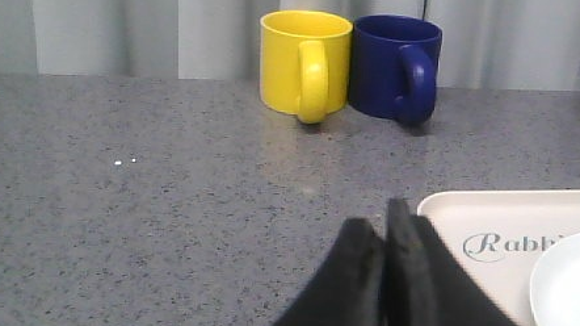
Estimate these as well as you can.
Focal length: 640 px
Q1. Depth to the yellow mug near x=305, y=59, please. (in cm) Digits only.
A1. 56.7

Q2. The yellow mug near x=305, y=59 width? (in cm) Digits only.
A2. 8.4

Q3. which of the blue mug near x=395, y=50 and the tray does the camera see from farther away
A3. blue mug

Q4. What's the distance between the yellow mug near x=305, y=59 and the tray near x=496, y=233? (in cm) Digits only.
A4. 22.8

